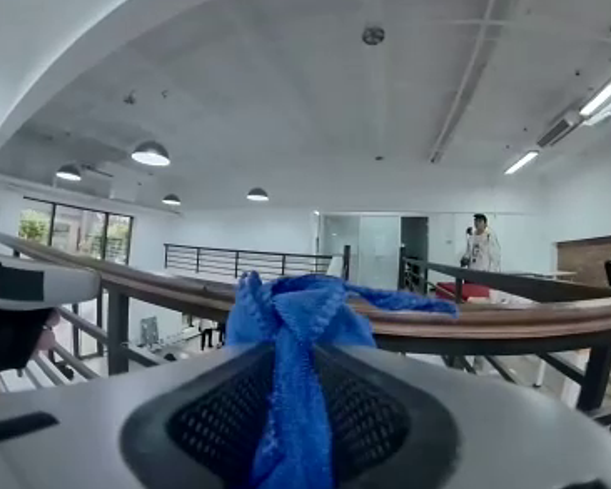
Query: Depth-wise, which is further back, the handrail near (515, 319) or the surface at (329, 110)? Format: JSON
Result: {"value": "surface at (329, 110)"}
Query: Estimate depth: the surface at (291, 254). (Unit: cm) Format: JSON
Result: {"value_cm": 704.5}
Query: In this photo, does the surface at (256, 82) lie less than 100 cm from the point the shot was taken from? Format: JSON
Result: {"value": false}
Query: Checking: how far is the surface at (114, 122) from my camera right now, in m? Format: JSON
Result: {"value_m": 4.109}
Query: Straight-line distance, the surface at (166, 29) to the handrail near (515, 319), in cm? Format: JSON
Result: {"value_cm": 385.3}
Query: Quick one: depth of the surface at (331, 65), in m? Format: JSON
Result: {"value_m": 2.991}
